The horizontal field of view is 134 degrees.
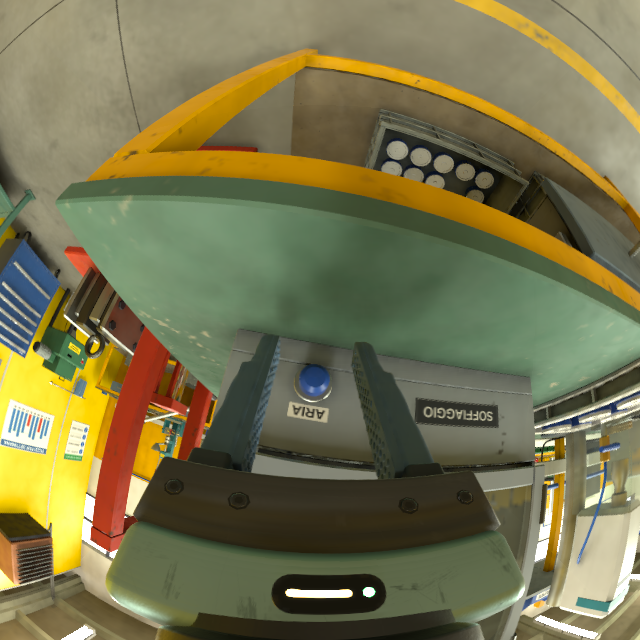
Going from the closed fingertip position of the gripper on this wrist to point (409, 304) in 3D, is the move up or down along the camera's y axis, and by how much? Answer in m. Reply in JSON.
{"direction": "up", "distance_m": 0.028}

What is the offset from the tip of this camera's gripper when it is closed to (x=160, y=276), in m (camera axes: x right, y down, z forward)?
(-0.112, -0.050, 0.004)

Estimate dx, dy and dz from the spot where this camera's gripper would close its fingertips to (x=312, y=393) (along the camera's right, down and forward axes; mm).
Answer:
(-3, 34, 23)

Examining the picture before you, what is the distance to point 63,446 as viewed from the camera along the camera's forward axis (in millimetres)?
2256

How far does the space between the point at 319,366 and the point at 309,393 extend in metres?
0.021

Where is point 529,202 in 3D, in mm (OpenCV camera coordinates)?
(628, -352, 597)

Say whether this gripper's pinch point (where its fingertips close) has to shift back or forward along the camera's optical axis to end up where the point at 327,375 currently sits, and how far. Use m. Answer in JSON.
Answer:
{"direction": "forward", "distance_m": 0.027}

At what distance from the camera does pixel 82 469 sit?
8.455ft

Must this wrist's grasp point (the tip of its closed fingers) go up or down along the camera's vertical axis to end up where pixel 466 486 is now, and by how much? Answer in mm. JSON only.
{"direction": "down", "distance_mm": 23}

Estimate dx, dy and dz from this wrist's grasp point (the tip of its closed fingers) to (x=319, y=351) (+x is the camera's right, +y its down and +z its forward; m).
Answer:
(0.002, 0.007, 0.053)

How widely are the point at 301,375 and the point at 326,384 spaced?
0.019 m

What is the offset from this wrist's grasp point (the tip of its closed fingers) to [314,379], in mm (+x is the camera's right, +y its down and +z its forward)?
(-2, 23, 23)

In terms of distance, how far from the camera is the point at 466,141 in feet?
1.819

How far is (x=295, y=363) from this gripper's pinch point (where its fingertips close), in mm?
52

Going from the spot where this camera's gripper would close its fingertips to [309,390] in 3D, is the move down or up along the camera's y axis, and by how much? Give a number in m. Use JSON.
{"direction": "down", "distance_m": 0.031}

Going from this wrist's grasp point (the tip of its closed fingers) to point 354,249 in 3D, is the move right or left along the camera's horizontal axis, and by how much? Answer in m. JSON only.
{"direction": "right", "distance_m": 0.019}

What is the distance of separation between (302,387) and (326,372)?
0.067ft

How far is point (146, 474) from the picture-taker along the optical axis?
9.741ft

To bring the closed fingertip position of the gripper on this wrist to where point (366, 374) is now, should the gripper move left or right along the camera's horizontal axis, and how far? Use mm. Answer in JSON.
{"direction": "right", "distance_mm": 24}

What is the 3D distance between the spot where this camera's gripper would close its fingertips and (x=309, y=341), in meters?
0.058
